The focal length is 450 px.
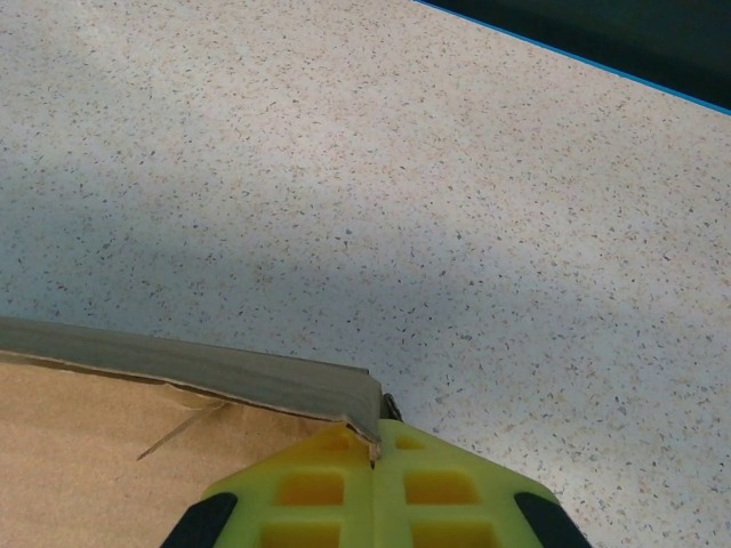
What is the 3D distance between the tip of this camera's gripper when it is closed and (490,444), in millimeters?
191

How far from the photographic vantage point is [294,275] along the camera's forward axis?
30.4 cm

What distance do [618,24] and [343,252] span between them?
12.30 inches

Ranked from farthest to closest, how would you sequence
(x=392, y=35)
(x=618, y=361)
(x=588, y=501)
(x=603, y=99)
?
1. (x=392, y=35)
2. (x=603, y=99)
3. (x=618, y=361)
4. (x=588, y=501)

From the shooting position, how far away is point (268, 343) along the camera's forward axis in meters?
0.284

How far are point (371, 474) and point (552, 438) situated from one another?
230 mm

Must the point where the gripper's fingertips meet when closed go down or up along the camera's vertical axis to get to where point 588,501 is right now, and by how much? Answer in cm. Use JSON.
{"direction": "down", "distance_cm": 9.0}

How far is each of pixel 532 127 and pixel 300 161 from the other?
7.42 inches

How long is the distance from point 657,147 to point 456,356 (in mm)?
243

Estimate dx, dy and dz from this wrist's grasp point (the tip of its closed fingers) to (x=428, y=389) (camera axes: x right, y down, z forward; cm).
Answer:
(3.6, 3.3, 17.9)

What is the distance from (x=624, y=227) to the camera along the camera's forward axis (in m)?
0.321

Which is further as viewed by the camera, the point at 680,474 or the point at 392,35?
the point at 392,35

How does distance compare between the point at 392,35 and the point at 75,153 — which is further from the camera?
the point at 392,35

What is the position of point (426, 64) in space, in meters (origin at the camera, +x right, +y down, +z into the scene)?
(0.052, -0.188, 0.389)

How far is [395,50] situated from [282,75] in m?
0.103

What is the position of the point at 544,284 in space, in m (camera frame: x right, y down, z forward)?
(0.120, 0.004, 0.302)

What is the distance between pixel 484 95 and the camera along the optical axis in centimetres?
37.5

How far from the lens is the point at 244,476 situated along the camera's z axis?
0.224ft

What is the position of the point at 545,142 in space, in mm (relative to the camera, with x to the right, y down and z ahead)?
(142, -109, 354)

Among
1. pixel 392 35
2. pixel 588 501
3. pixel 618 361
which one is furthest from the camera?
pixel 392 35

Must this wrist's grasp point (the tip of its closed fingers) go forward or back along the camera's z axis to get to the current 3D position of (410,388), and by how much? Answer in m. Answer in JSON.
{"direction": "forward", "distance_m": 0.179}

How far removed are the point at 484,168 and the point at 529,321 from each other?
12.5 cm

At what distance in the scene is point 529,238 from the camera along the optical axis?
31.7 centimetres

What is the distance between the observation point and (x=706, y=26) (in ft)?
1.143

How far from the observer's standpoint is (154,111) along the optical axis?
36.5 cm

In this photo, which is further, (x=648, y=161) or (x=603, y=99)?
(x=603, y=99)

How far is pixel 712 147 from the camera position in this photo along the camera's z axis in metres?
0.352
